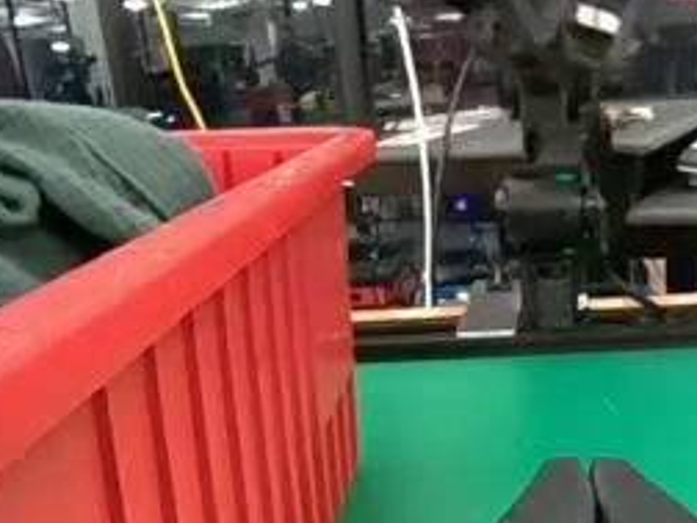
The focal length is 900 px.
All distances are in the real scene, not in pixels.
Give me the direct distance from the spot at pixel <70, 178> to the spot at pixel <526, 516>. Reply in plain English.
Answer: About 0.289 m, straight-line.
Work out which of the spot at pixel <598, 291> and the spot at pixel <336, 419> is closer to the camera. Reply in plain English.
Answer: The spot at pixel <336, 419> is closest.
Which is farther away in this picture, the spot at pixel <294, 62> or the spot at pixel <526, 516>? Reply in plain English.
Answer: That would be the spot at pixel <294, 62>.
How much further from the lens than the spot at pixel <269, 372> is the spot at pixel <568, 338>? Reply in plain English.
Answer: About 0.395 m further away.
